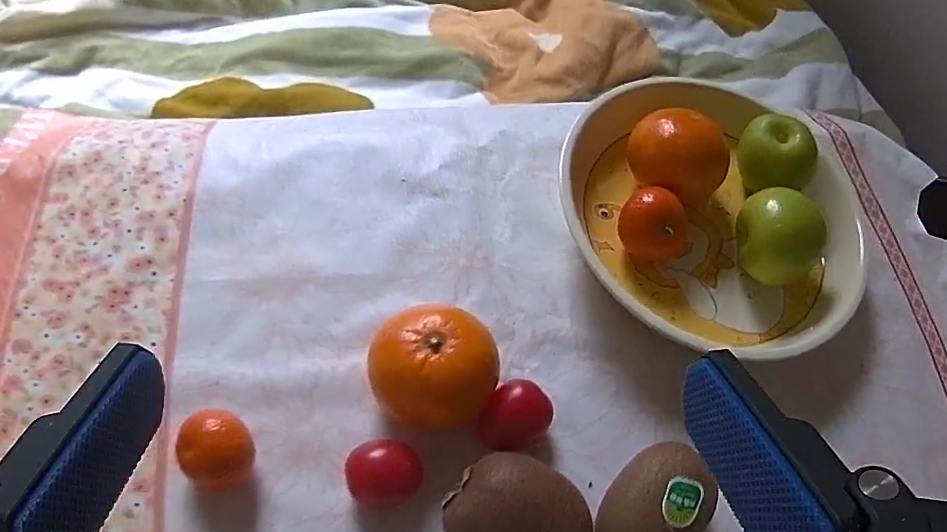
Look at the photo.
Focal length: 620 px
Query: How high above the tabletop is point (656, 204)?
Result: 4.1 centimetres.
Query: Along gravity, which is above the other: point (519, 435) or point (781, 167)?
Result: Point (781, 167).
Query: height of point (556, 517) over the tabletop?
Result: 3.6 centimetres.
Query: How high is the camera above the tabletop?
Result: 28.3 centimetres.
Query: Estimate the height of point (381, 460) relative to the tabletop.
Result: 2.4 centimetres.
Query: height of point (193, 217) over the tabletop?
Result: 0.0 centimetres.
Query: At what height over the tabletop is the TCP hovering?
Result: 16.0 centimetres.
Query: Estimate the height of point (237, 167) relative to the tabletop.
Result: 0.0 centimetres.
